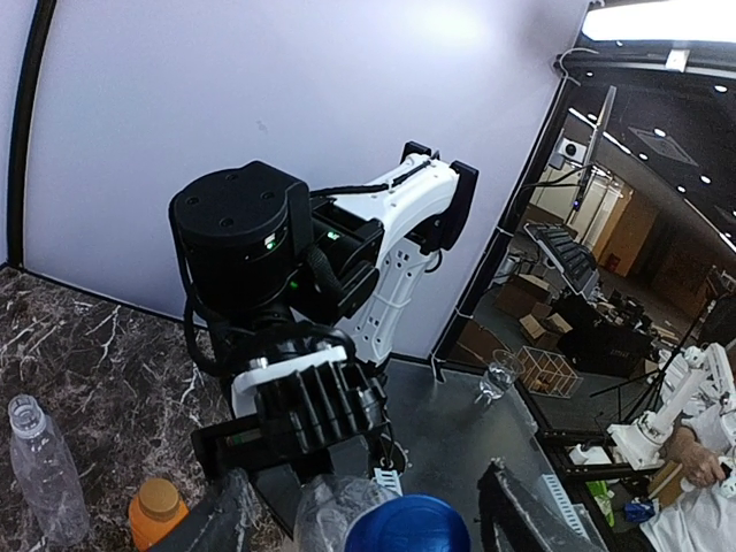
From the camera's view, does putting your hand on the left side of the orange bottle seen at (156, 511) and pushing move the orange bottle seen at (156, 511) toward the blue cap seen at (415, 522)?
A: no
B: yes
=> B
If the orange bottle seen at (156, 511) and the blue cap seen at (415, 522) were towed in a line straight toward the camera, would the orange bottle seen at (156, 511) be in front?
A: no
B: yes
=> A
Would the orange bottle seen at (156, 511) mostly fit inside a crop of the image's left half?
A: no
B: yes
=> B
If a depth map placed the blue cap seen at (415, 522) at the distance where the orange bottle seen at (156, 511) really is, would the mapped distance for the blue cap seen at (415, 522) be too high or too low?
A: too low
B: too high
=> B
